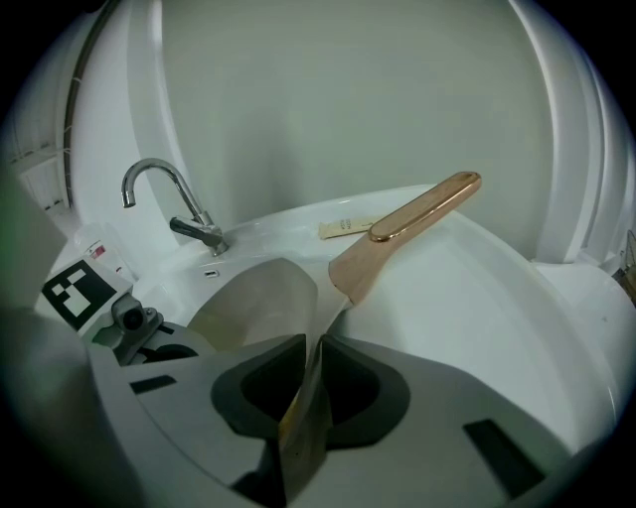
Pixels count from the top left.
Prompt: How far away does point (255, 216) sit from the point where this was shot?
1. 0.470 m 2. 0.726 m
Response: 1

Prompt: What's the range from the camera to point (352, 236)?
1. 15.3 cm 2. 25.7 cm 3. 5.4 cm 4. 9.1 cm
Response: 2

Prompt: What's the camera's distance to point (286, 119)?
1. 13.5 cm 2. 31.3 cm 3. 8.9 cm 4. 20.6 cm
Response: 2

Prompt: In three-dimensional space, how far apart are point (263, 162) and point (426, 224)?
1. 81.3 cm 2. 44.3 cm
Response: 2

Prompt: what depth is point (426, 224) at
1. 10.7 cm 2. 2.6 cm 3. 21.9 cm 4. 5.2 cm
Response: 1

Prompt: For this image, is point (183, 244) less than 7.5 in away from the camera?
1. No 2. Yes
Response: 1

